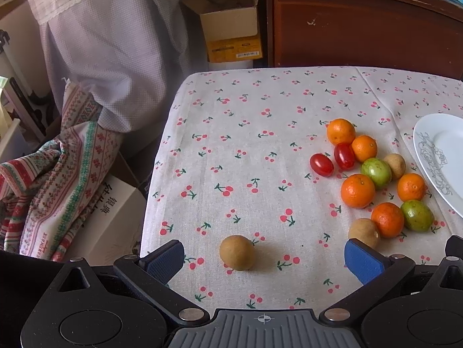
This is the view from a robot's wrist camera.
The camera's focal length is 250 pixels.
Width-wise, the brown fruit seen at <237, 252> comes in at 1 inch.
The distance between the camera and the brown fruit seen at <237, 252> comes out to 7 inches.
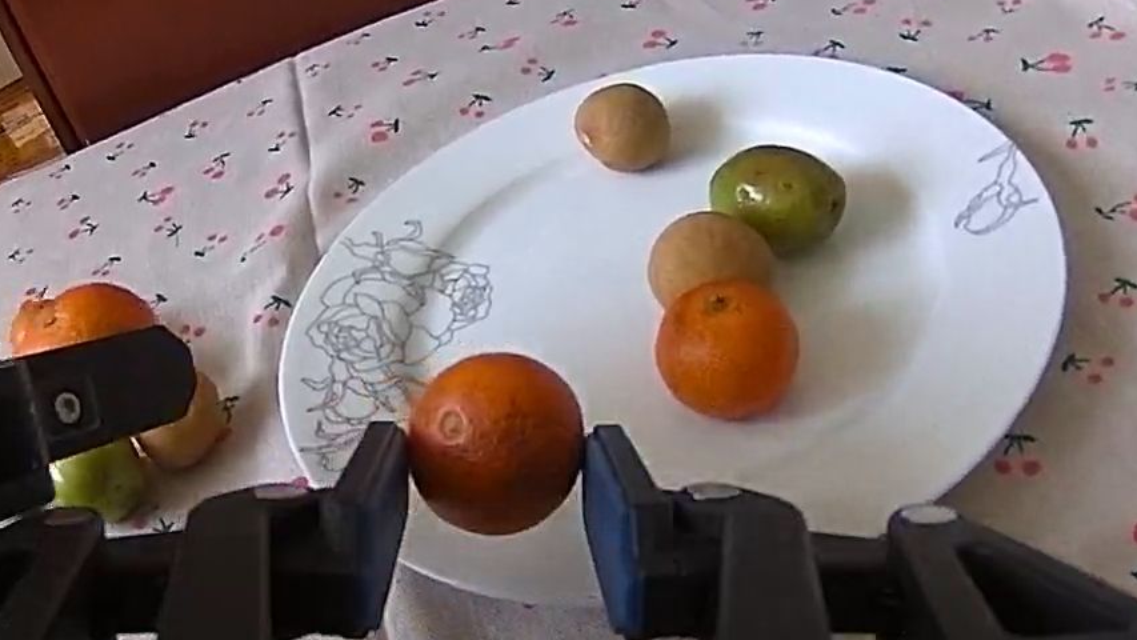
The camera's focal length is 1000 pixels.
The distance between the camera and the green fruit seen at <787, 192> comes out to 9 inches.
